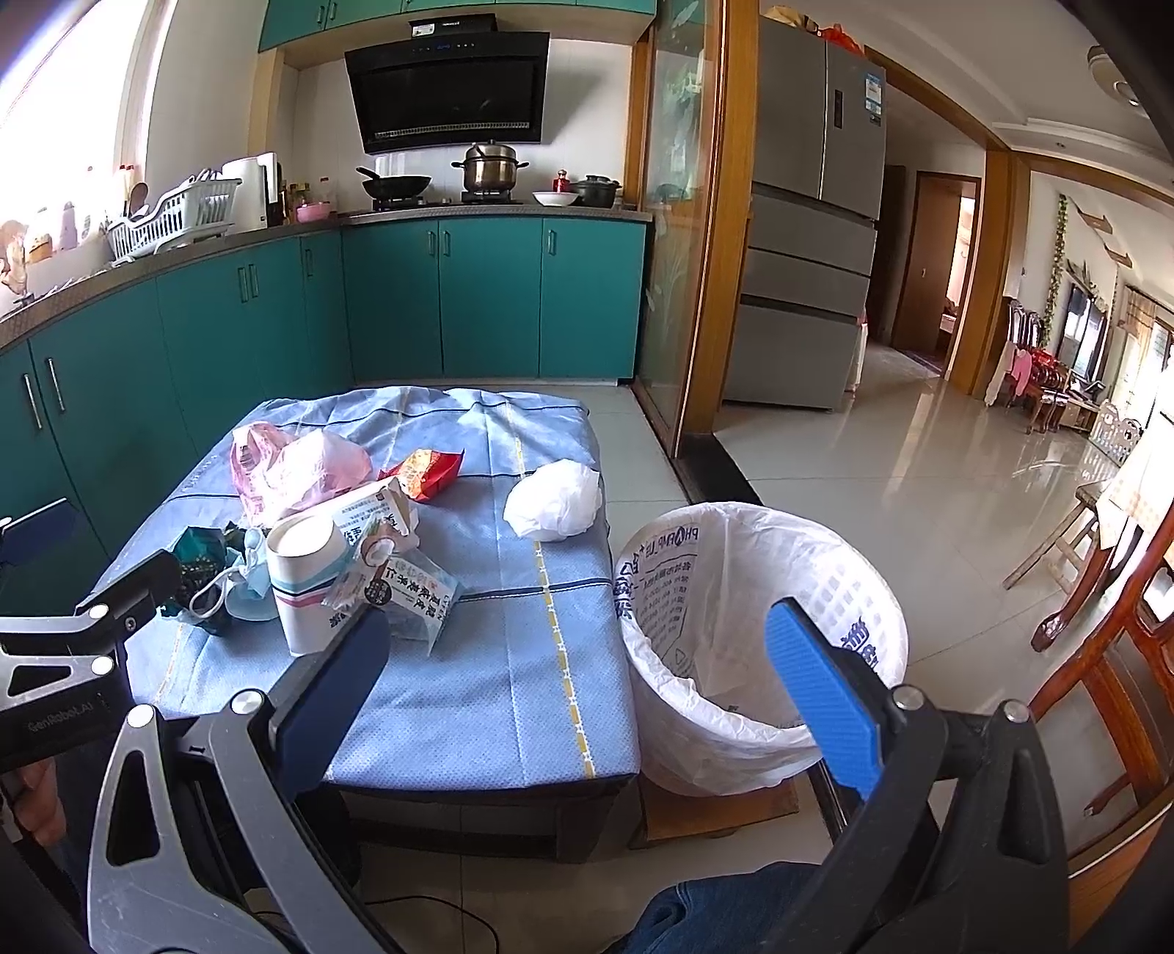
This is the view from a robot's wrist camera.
The paper cup is fixed. To meet it, should the crumpled white bag @ [555, 500] go farther from the camera or closer to the camera? Pick one of those two.
1) farther
2) closer
2
relative to the fridge @ [815, 221], is the crumpled white bag @ [555, 500] left or right in the picture?
1) left
2) right
1
The red-orange snack bag @ [430, 470] is fixed in place. Closer to the camera or farther from it: which way does the paper cup have to go to reach it?
1) farther
2) closer
1
Left or right: which way does the blue cloth @ [500, 661] travel to reach the paper cup in this shot?
1) right
2) left
2
